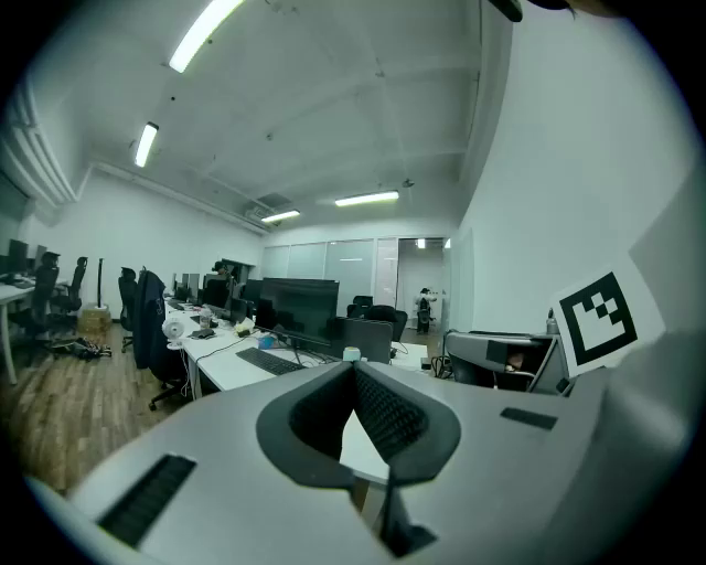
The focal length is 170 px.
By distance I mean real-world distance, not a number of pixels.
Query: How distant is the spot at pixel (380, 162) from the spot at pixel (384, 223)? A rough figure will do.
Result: It comes to 1.5 m.
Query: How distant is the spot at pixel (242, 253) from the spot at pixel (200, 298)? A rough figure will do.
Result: It comes to 3.6 m.
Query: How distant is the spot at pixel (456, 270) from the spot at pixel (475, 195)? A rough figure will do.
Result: It comes to 1.5 m.
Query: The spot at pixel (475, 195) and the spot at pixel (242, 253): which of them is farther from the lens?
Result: The spot at pixel (242, 253) is more distant.
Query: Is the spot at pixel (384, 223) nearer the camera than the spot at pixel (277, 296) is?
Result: No.
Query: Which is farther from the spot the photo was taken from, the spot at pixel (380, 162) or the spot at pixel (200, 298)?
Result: It's the spot at pixel (380, 162).
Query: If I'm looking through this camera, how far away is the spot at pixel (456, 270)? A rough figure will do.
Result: Approximately 3.1 m.
